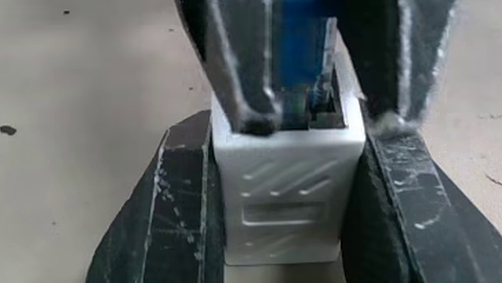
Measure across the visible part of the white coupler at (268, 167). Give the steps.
Real span ≈ 1.9 cm
Edge pixels: (220, 173), (358, 157)
Span in pixels = √((358 - 220)² + (173 - 157)²) = 139 px
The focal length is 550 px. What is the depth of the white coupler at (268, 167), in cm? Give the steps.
Depth = focal length × real span / span in pixels = 550 × 1.9 / 139 = 7.5 cm
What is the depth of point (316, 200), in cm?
8.0
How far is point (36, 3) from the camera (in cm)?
13.6
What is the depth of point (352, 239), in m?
0.079
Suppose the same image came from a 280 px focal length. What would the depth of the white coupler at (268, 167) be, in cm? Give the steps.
Depth = focal length × real span / span in pixels = 280 × 1.9 / 139 = 3.8 cm
